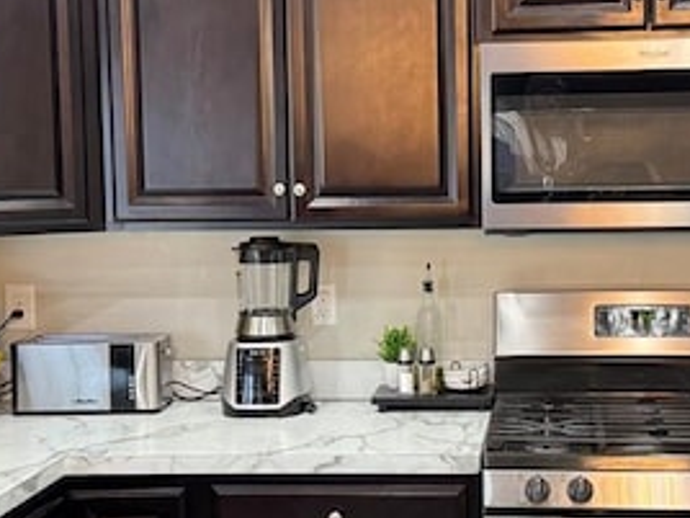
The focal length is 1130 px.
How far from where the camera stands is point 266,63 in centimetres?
262

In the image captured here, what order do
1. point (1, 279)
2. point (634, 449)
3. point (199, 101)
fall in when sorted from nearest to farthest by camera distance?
point (634, 449) → point (199, 101) → point (1, 279)

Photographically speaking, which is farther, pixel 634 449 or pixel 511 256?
pixel 511 256

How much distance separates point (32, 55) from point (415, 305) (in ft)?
3.64

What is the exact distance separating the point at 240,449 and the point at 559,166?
93 cm

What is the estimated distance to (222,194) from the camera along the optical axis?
2684 millimetres

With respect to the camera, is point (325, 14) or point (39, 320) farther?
point (39, 320)

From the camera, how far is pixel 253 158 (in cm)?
266

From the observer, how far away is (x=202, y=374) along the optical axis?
3.03m

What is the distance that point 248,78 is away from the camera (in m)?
2.64

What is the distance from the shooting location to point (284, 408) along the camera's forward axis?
275cm

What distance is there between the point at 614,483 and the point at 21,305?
1696 millimetres

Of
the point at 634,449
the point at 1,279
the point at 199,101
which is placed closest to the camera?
the point at 634,449

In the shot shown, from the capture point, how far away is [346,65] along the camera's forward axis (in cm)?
260

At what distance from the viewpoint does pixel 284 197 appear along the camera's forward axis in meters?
2.66

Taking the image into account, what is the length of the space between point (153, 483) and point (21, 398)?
560mm

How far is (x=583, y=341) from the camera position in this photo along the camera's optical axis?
275 centimetres

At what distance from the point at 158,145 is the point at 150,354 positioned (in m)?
0.51

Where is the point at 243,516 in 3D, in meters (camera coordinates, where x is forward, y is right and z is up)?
(2.42, -0.21, -0.54)

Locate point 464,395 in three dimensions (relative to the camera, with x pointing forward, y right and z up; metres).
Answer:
(2.75, 0.29, -0.33)

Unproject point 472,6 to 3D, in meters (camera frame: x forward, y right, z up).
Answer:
(2.53, 0.29, 0.57)

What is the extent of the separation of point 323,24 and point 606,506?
1.24 meters

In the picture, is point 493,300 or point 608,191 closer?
point 608,191
